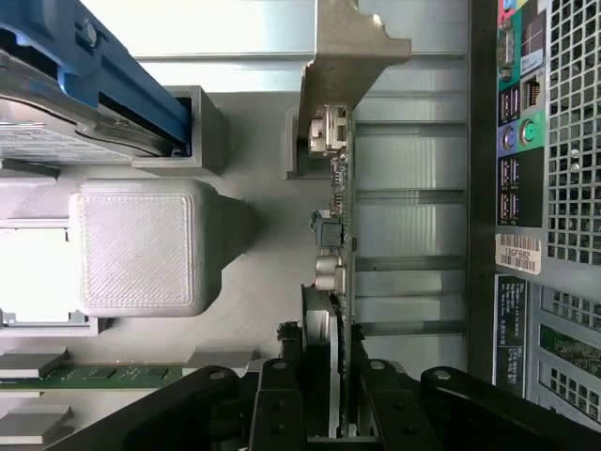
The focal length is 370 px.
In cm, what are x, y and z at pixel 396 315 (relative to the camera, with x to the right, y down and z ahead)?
(5.9, 5.1, 22.3)

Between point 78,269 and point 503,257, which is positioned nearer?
point 78,269

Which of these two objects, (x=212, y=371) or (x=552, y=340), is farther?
(x=552, y=340)

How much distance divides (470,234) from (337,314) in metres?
0.113

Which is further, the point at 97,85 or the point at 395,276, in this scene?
the point at 395,276

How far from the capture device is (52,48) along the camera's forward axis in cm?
7.3

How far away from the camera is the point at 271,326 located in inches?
8.57

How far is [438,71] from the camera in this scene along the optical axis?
213 mm

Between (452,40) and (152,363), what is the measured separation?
25.7cm

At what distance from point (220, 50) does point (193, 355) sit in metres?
0.177

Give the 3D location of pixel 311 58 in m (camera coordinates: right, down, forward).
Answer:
(0.007, -0.100, 0.214)

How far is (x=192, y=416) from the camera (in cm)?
9.0

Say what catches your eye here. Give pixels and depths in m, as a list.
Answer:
- pale metal bracket (348, 56): 0.092 m
- grey printed block (140, 243): 0.073 m

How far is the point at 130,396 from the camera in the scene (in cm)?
21.5

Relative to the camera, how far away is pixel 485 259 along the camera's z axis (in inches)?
8.12

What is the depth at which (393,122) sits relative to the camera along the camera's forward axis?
8.49 inches

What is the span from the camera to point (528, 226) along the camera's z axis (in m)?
0.177

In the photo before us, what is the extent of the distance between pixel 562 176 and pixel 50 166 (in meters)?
0.257
